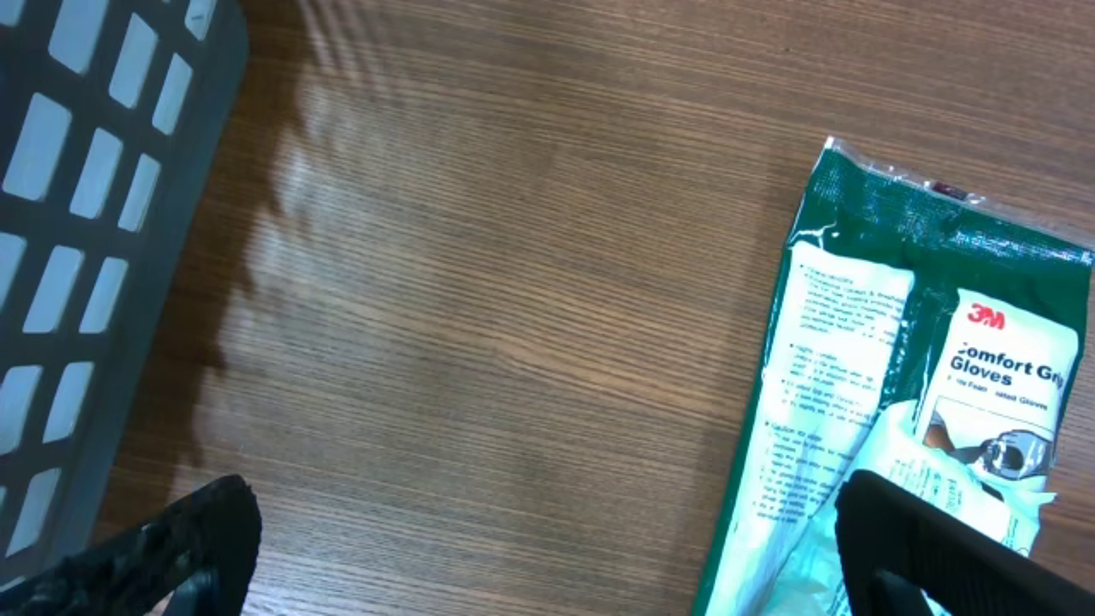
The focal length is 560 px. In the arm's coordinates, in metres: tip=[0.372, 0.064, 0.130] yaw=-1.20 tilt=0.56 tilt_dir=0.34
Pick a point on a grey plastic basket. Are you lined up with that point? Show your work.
Grey plastic basket: pixel (120, 67)
Going straight down, the gripper lands at: (542, 423)
Error right in the image ≈ -0.128 m
Error up in the image ≈ 0.112 m
Image right, in the arm's axes = (cos(yaw), sin(yaw)) = (cos(-1.20), sin(-1.20)) = (0.362, -0.932)
Image up, in the arm's axes = (-sin(yaw), cos(yaw)) = (0.932, 0.362)
Move = error right × image right + error up × image up = -0.128 × (0.362, -0.932) + 0.112 × (0.932, 0.362) = (0.058, 0.160) m
New position = tip + move = (0.372, 0.064) + (0.058, 0.160) = (0.430, 0.224) m
Distance to move = √(0.058² + 0.160²) = 0.170 m
Lined up (within 0.02 m)? 0.170 ≥ 0.02, so no
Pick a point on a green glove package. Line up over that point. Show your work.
Green glove package: pixel (929, 317)
Going straight down, the gripper lands at: (542, 423)
Error right in the image ≈ 0.162 m
Error up in the image ≈ 0.045 m
Image right, in the arm's axes = (cos(yaw), sin(yaw)) = (cos(-1.20), sin(-1.20)) = (0.362, -0.932)
Image up, in the arm's axes = (-sin(yaw), cos(yaw)) = (0.932, 0.362)
Move = error right × image right + error up × image up = 0.162 × (0.362, -0.932) + 0.045 × (0.932, 0.362) = (0.101, -0.135) m
New position = tip + move = (0.372, 0.064) + (0.101, -0.135) = (0.473, -0.071) m
Distance to move = √(0.101² + (-0.135)²) = 0.169 m
Lined up before the move (within 0.02 m)? 0.169 ≥ 0.02, so no
